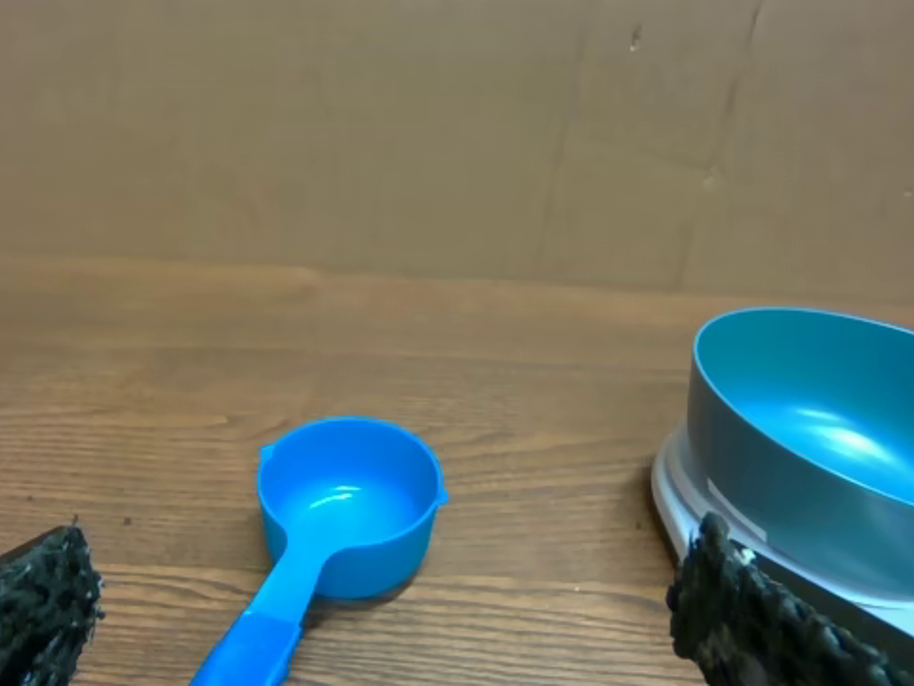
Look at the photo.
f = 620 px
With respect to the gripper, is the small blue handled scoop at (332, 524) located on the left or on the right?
left
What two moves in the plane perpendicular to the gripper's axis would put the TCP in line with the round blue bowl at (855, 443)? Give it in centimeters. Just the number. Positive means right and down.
(25.7, 12.9)
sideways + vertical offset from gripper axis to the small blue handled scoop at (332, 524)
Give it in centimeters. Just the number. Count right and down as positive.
(-3.4, 15.3)
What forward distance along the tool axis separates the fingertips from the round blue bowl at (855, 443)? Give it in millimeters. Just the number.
215
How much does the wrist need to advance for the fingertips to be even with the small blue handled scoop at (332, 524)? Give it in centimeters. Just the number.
17.6
